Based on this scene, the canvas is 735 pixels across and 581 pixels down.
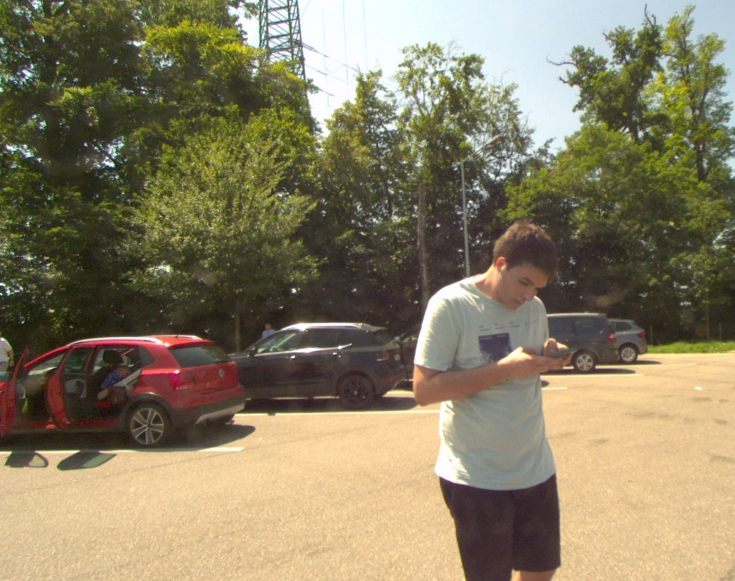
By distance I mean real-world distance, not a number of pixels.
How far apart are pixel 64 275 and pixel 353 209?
1191 centimetres

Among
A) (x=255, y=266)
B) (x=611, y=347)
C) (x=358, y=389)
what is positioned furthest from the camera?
(x=255, y=266)

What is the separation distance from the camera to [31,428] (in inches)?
334

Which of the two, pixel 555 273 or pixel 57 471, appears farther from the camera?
pixel 555 273

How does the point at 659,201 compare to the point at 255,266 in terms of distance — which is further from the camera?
the point at 659,201

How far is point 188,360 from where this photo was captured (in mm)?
7953

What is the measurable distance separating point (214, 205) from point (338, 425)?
1140 centimetres

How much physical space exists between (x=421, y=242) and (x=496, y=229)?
4.13 metres

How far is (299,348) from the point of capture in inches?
395

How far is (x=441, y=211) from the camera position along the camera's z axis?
95.4ft

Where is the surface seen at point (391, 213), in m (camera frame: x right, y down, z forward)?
(1.73, -4.32, 30.40)

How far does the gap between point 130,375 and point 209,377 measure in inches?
42.2

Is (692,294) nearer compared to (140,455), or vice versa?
(140,455)

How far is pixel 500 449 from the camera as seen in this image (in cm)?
171

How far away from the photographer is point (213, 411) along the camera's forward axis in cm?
773

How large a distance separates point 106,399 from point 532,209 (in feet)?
76.5

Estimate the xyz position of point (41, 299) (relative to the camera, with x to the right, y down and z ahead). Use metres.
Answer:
(-11.50, 0.44, 21.90)

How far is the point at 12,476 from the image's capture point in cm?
705

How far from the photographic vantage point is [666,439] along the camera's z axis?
633 cm

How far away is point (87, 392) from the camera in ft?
26.0

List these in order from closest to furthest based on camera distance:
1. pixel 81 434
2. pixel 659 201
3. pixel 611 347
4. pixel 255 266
pixel 81 434 → pixel 611 347 → pixel 255 266 → pixel 659 201

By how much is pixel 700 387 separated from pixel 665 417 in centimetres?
412

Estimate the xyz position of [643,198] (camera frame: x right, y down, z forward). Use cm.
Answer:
(1688, -569, 2966)
